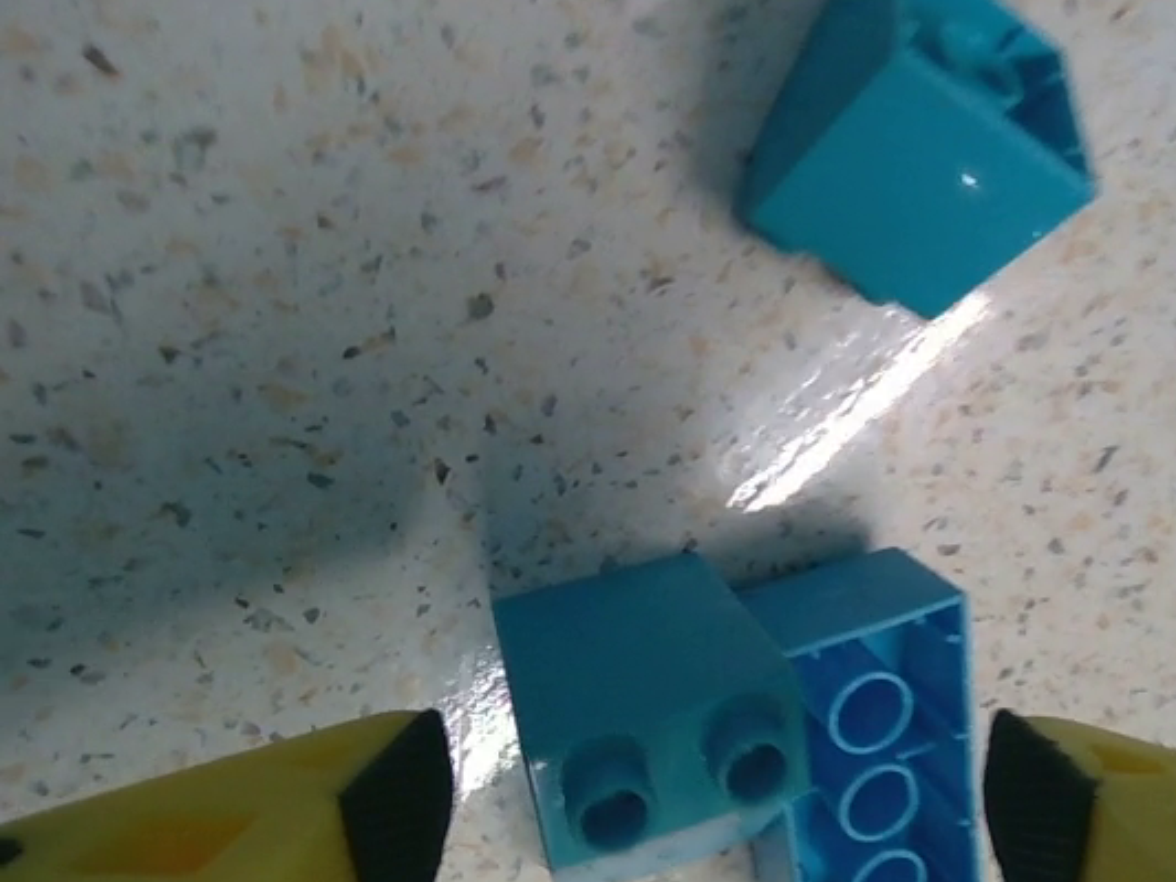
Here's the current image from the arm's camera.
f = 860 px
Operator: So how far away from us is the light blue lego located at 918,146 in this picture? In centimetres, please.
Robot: Maybe 9.8cm.
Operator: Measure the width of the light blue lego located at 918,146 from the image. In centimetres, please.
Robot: Close to 3.8cm.
